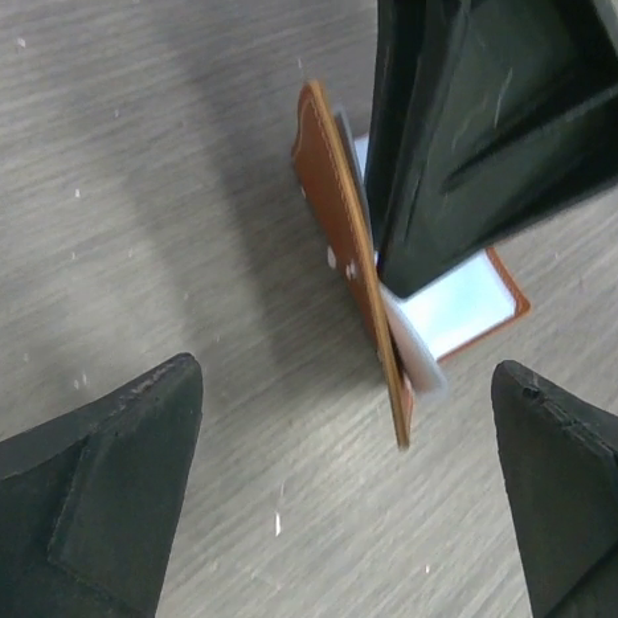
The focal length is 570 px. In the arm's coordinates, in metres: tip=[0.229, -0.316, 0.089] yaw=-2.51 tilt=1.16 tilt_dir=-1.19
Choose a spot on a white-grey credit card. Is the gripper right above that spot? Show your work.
White-grey credit card: pixel (416, 353)
Going straight down, the gripper lands at: (249, 389)
Offset right in the picture ≈ 0.027 m
Offset up in the picture ≈ 0.008 m
Picture right, in the arm's axes = (cos(yaw), sin(yaw)) = (cos(-2.51), sin(-2.51)) = (-0.807, -0.590)
Picture up, in the arm's axes = (-sin(yaw), cos(yaw)) = (0.590, -0.807)
Move = offset right × picture right + offset up × picture up = 0.027 × (-0.807, -0.590) + 0.008 × (0.590, -0.807) = (-0.017, -0.022) m
Goal = tip + move = (0.229, -0.316) + (-0.017, -0.022) = (0.212, -0.338) m
Length of the move = √((-0.017)² + (-0.022)²) = 0.028 m
Lined up (within 0.02 m)? 0.028 ≥ 0.02, so no
